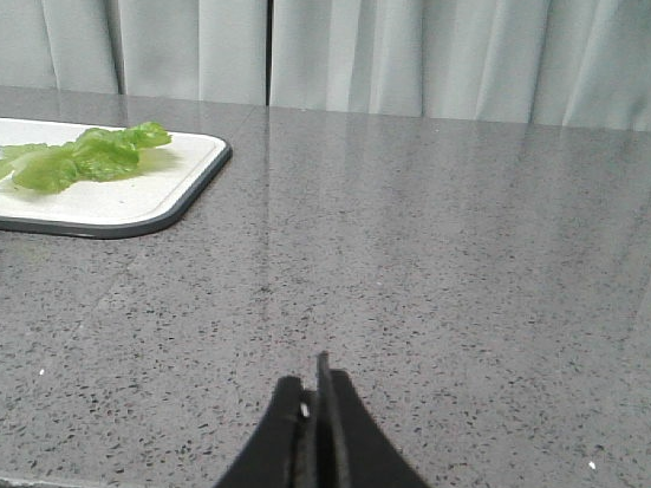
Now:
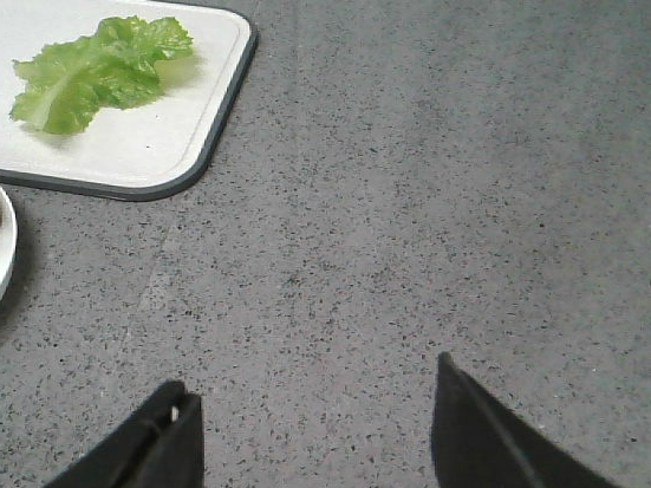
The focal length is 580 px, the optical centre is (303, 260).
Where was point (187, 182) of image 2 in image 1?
[158, 224]
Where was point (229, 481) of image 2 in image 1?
[188, 443]
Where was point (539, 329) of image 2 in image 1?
[527, 323]
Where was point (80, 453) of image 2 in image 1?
[7, 420]
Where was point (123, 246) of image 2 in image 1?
[85, 266]
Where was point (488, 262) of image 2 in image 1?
[464, 279]
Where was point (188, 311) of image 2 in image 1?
[150, 310]
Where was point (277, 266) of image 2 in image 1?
[247, 280]
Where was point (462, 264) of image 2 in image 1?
[438, 280]
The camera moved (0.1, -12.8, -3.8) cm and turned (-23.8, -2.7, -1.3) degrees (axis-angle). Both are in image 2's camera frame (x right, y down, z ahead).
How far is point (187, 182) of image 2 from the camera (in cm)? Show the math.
Match in image 1: (158, 224)
Lens distortion: small
Corrected for the turn = (158, 224) rotated by (23.8, 2.7, 1.3) degrees = (175, -42)
Parallax in y = -42 - 182 = -224 px
Pixels from centre = -42 - 260 = -302 px
Depth = (focal length · move down - pixels from centre · move ahead) / parallax = (580 · (-12.8) - (-302) · (-3.8)) / (-224) = (-7424 - 1147.6) / (-224) = -8571.6 / (-224) = 38.3 cm
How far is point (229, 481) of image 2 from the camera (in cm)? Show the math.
Match in image 1: (188, 443)
Lens distortion: small
Corrected for the turn = (188, 443) rotated by (23.8, 2.7, 1.3) degrees = (219, 193)
Parallax in y = 193 - 481 = -288 px
Pixels from centre = 193 - 260 = -67 px
Depth = (focal length · move down - pixels from centre · move ahead) / parallax = (580 · (-12.8) - (-67) · (-3.8)) / (-288) = (-7424 - 254.6) / (-288) = -7678.6 / (-288) = 26.7 cm
